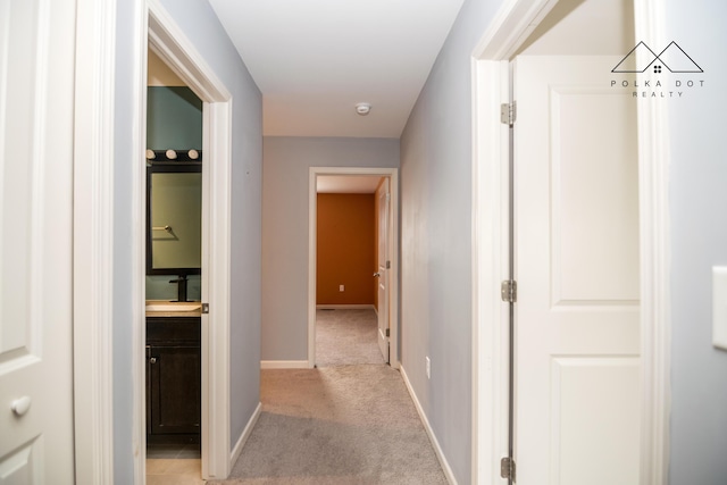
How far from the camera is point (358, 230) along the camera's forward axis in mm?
7391

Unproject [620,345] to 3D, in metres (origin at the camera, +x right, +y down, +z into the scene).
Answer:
(1.00, 0.40, 1.39)

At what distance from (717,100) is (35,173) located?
1.39m

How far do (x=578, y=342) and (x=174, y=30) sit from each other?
1.94 metres

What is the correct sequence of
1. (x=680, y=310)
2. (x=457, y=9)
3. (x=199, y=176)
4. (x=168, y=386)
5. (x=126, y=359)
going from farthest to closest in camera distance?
(x=199, y=176)
(x=168, y=386)
(x=457, y=9)
(x=126, y=359)
(x=680, y=310)

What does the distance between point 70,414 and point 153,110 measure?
7.35ft

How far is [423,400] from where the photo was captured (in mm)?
2592

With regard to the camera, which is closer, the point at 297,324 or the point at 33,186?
the point at 33,186

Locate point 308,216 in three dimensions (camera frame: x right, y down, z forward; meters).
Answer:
(-0.57, -0.27, 3.71)

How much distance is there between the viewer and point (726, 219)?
593 mm

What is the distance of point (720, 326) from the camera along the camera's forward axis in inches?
23.7

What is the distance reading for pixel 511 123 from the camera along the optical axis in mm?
1436

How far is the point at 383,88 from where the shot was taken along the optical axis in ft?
8.59

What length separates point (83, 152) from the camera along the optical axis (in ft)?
2.91

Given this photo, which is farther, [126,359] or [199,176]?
[199,176]

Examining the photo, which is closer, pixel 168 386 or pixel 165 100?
pixel 168 386

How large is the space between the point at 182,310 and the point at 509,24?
2178mm

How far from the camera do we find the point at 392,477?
1.94 metres

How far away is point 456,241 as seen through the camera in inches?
70.7

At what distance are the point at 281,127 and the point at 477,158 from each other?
249cm

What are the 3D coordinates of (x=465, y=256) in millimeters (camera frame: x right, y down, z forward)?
(469, 63, 1646)

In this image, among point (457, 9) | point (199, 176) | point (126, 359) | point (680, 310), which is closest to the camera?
point (680, 310)

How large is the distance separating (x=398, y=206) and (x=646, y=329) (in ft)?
10.3
